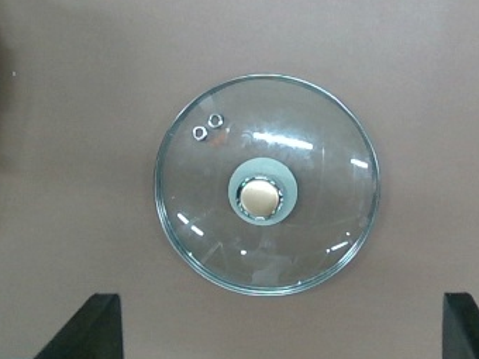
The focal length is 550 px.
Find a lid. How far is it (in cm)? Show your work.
Location: (268, 173)
Endpoints: (155, 184), (378, 184)
Size in the image = 378 - 155 = 223 px
Actual size ~ 24.0 cm
Distance = focal length * actual size / size in the image = 550 * 24.0 / 223 = 59.2 cm
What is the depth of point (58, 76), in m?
0.585
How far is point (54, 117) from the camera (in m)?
0.588
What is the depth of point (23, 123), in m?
0.588
